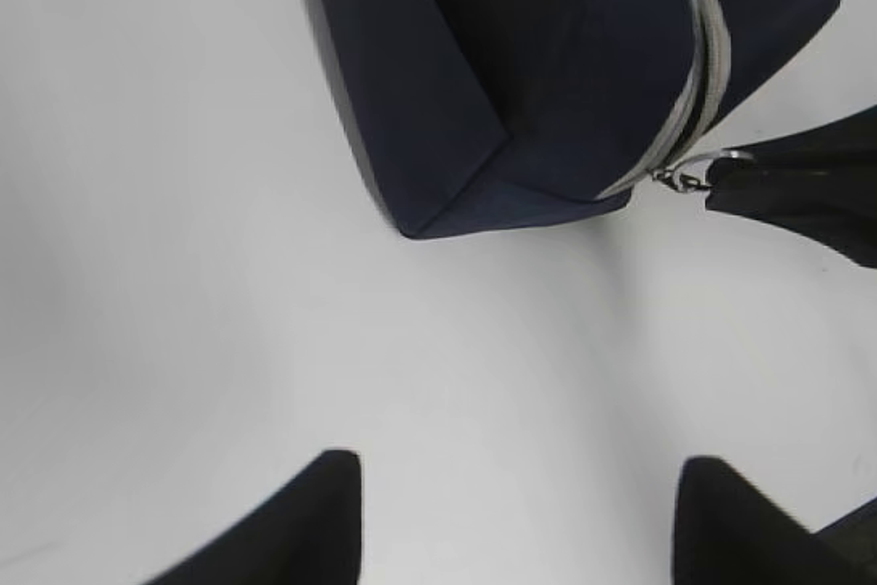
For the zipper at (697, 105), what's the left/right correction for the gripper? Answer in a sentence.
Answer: My estimate is 54 mm right.
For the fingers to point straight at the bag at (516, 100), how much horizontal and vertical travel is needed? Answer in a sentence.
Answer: Go 3 mm left and 52 mm up.
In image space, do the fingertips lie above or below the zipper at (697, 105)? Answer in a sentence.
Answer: The fingertips appear below the zipper at (697, 105) in the photo.
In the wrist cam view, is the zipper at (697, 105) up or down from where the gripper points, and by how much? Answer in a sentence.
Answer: Jog 51 mm up.
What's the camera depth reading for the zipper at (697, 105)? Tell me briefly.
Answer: Roughly 248 mm.
